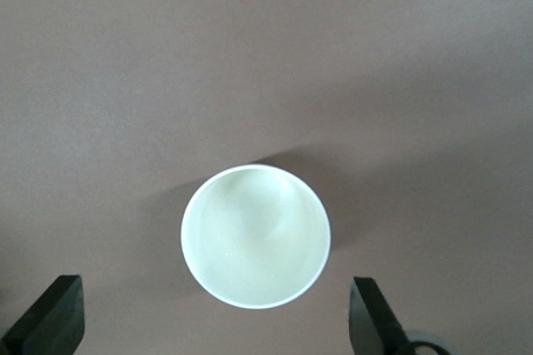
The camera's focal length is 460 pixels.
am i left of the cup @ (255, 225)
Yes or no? yes
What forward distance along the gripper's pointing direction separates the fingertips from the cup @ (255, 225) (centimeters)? 14.6
